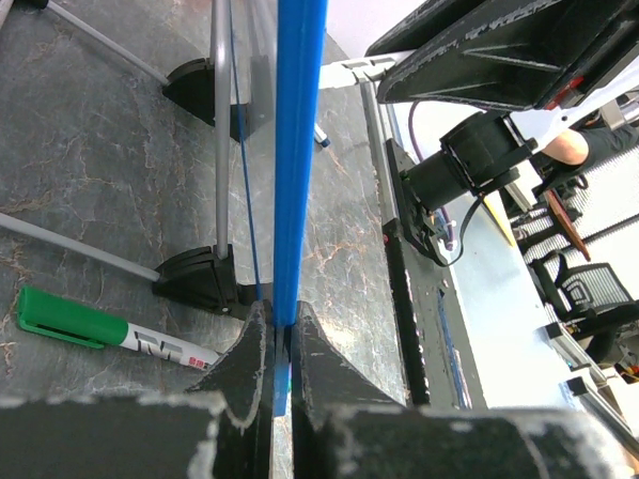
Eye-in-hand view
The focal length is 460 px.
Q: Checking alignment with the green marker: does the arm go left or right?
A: left
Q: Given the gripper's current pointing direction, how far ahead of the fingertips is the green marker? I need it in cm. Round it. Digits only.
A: 1
